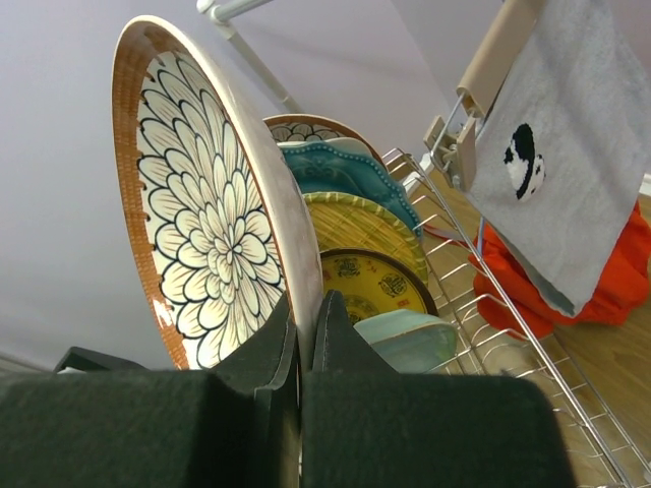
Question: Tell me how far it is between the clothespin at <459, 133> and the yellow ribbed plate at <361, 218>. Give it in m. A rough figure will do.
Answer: 0.11m

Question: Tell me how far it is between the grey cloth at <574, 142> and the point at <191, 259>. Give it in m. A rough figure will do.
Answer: 0.34m

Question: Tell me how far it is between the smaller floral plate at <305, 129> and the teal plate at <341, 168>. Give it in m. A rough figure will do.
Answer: 0.06m

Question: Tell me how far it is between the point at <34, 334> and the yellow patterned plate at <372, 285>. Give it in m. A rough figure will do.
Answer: 0.78m

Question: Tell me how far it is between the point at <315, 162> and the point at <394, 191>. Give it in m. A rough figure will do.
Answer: 0.07m

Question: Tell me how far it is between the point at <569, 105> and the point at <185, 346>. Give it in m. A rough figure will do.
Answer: 0.37m

